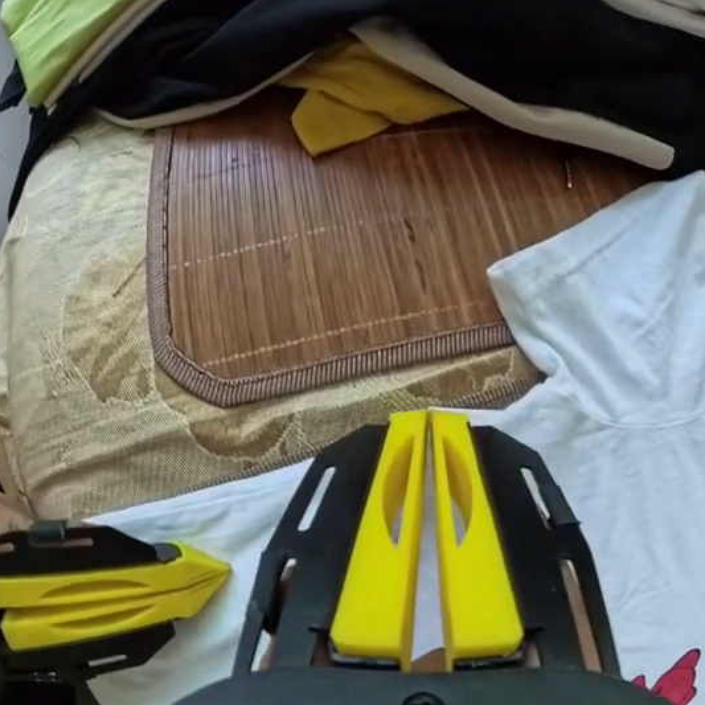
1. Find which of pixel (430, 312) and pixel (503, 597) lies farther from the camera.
pixel (430, 312)
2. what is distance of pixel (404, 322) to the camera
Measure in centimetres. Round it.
20
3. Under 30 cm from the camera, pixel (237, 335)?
yes
